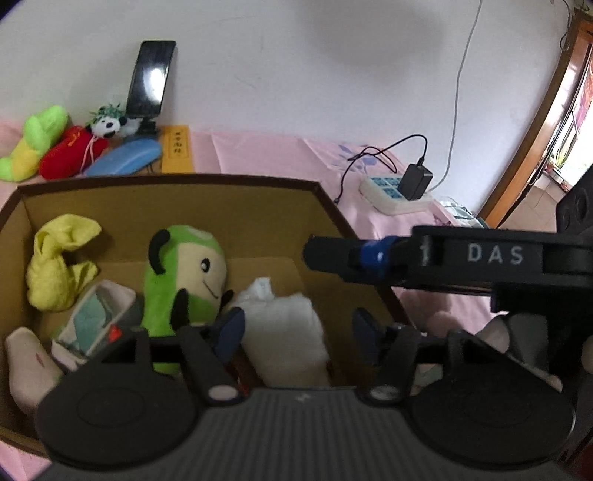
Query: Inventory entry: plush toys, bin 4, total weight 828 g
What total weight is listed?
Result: The listed total weight is 828 g.
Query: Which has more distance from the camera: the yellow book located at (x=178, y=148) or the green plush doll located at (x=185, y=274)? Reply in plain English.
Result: Between the green plush doll located at (x=185, y=274) and the yellow book located at (x=178, y=148), the greater distance from the camera belongs to the yellow book.
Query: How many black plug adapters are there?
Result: There is one black plug adapter.
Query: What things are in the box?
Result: Yellow cloth, green plush toy, white cloth bundle, patterned item, pale rounded object
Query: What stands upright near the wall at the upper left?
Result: It is a black phone-like device with a shiny screen.
